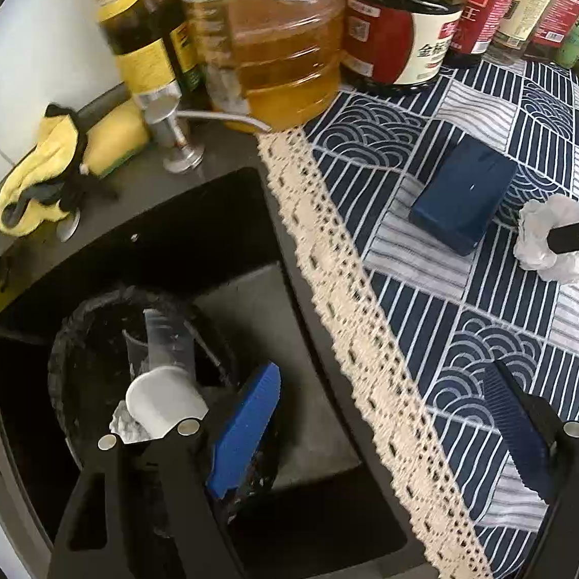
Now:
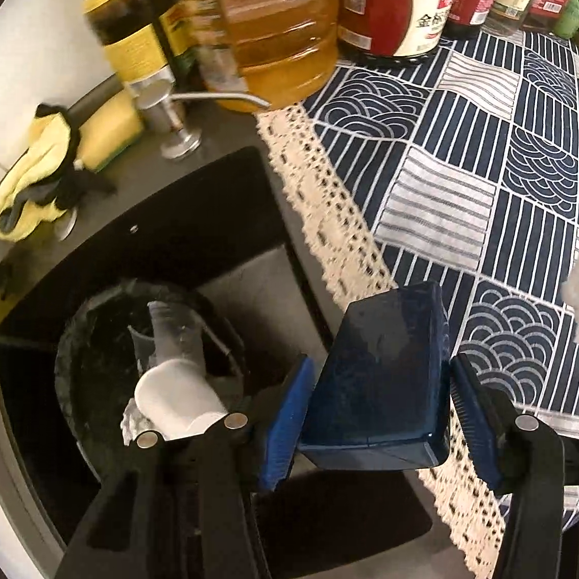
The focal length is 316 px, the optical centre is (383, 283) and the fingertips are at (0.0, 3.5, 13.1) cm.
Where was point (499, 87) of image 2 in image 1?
[495, 117]
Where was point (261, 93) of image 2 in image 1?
[263, 116]
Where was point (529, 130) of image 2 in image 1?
[522, 162]
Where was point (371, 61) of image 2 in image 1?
[372, 87]
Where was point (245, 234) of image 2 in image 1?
[241, 251]
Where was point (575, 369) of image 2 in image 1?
[555, 398]
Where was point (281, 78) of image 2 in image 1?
[283, 102]
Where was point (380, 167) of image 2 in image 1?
[373, 195]
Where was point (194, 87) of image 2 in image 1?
[199, 105]
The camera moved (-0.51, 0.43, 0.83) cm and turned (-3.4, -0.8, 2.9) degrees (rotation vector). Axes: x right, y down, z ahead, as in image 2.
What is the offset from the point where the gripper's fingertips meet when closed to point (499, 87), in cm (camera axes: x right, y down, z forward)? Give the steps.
In image 1: (495, 117)
Lens distortion: too large to triangulate
Depth ≈ 23.9 cm
Right of the camera ≈ 10.8 cm
Down from the camera ≈ -18.3 cm
From the fingertips = (right, down, depth) - fingertips = (10.8, -18.3, 23.9) - (0.0, 3.5, 13.1) = (10.8, -21.8, 10.8) cm
Is that point where the fingertips would close? no
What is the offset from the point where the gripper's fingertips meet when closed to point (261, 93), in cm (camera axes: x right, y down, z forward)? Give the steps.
In image 1: (263, 116)
Lens distortion: too large to triangulate
Depth ≈ 18.3 cm
Right of the camera ≈ -8.7 cm
Down from the camera ≈ -13.6 cm
From the fingertips = (right, down, depth) - fingertips = (-8.7, -13.6, 18.3) - (0.0, 3.5, 13.1) = (-8.7, -17.1, 5.2) cm
Is that point where the fingertips would close? no
